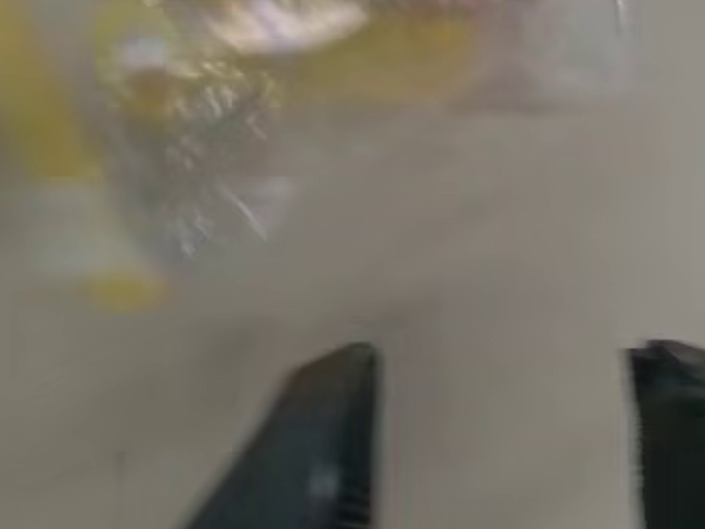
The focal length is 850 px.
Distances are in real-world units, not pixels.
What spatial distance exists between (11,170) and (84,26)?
3.1 cm

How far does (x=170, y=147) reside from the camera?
0.156m

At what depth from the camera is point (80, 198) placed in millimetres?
145

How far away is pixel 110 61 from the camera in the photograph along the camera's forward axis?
155 mm

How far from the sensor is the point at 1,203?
13.9 centimetres

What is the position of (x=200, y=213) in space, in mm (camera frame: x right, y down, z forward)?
(-27, -9, 155)

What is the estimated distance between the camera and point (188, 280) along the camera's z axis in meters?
0.150

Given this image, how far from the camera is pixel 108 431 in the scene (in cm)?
13.4

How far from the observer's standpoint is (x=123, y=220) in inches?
5.83

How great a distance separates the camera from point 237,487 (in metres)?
0.070

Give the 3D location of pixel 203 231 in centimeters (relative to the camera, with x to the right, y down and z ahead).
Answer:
(-2.6, -0.6, 15.4)

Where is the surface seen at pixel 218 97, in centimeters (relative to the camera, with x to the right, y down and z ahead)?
(-2.5, -3.1, 16.2)

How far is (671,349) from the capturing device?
8.9cm

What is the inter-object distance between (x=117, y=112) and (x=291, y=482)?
0.101 metres

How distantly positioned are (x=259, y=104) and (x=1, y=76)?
4.5cm
